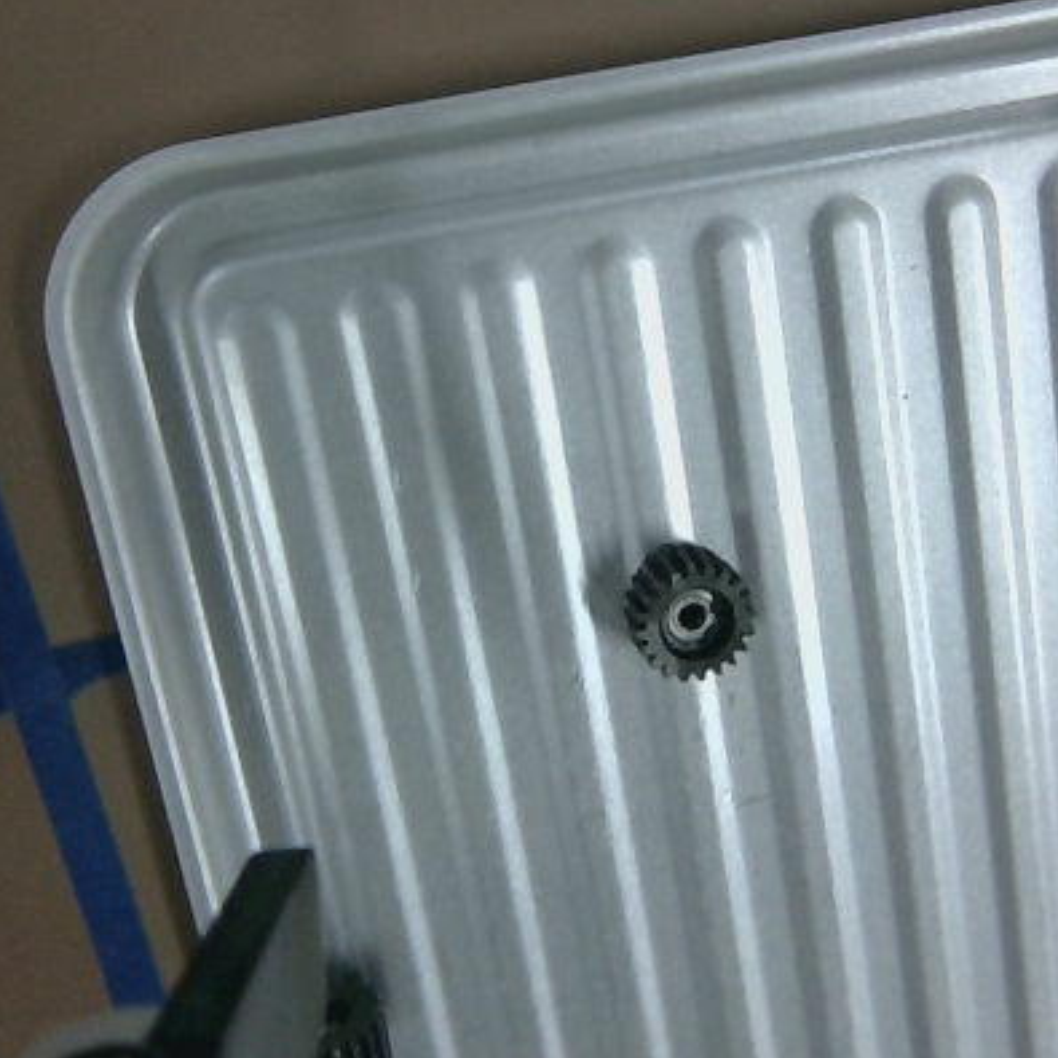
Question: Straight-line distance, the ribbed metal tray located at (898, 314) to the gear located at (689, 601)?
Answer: It comes to 2.4 in.

